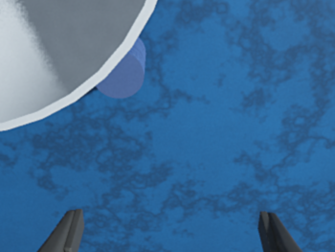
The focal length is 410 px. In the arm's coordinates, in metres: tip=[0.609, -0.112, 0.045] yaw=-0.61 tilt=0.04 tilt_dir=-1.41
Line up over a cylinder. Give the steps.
Cylinder: at (125, 74)
Spot straight below the gripper: (166, 72)
Offset right in the image ~ -0.016 m
Offset up in the image ~ 0.011 m
Image right, in the arm's axes = (cos(yaw), sin(yaw)) = (cos(-0.61), sin(-0.61)) = (0.820, -0.573)
Image up, in the arm's axes = (-sin(yaw), cos(yaw)) = (0.573, 0.820)
Move = offset right * image right + offset up * image up = -0.016 * (0.820, -0.573) + 0.011 * (0.573, 0.820) = (-0.007, 0.018) m
Goal = tip + move = (0.609, -0.112) + (-0.007, 0.018) = (0.602, -0.094) m
Distance to move = sqrt((-0.007)**2 + 0.018**2) = 0.019 m
Lined up before moving (within 0.02 m)? 0.019 < 0.02, so yes
